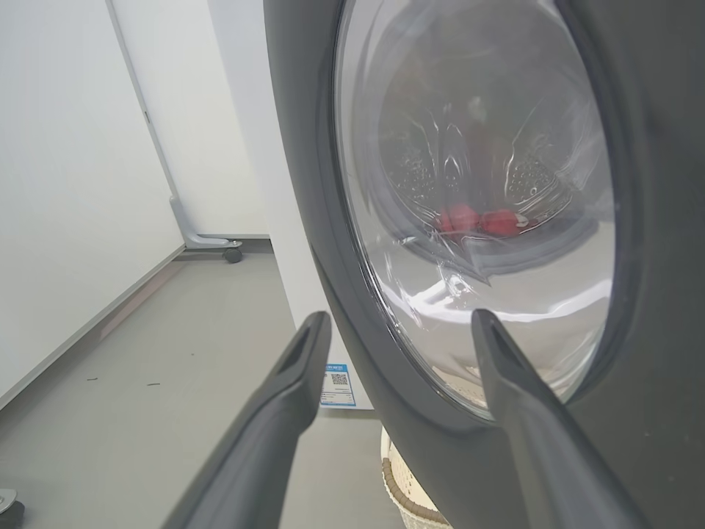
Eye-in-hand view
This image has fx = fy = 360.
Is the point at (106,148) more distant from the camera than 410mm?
Yep
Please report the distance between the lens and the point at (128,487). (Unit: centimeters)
56cm
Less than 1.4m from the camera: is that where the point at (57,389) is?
Yep
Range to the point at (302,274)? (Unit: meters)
0.48m
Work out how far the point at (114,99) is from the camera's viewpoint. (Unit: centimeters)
92cm
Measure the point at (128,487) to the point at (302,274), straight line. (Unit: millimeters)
418mm
